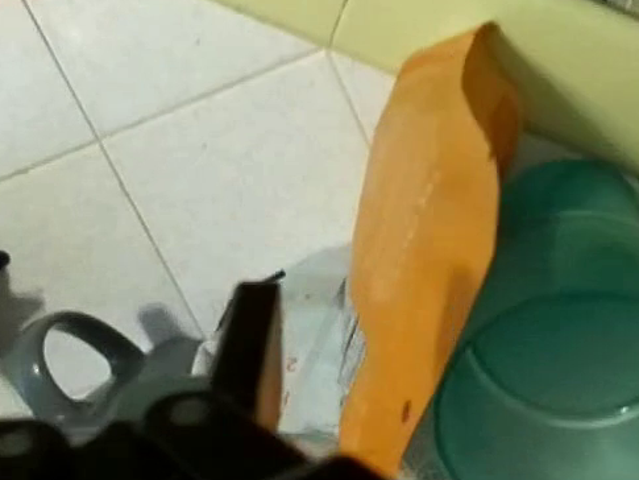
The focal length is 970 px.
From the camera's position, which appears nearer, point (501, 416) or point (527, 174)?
point (501, 416)

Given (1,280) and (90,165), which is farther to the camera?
(1,280)

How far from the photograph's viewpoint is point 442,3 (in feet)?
1.18

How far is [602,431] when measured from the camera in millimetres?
328

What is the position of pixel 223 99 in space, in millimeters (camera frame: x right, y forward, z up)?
(-39, 397, 58)

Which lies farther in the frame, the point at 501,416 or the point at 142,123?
the point at 142,123

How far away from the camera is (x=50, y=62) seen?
0.41m

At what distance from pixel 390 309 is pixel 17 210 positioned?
25.3 centimetres

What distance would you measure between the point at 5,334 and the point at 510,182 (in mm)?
252

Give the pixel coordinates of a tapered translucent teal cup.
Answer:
(597, 321)

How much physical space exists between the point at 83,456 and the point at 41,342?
26.8cm

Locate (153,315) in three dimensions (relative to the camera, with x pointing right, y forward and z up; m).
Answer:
(-0.076, 0.446, -0.035)

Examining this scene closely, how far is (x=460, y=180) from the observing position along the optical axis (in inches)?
9.16

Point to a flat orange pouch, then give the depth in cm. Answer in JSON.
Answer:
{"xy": [428, 249], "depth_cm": 23.3}

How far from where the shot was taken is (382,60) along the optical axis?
0.37 metres

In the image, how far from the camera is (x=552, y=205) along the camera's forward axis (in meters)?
0.33

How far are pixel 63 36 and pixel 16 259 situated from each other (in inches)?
4.33

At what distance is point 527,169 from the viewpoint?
378mm

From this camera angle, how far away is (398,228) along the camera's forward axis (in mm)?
255
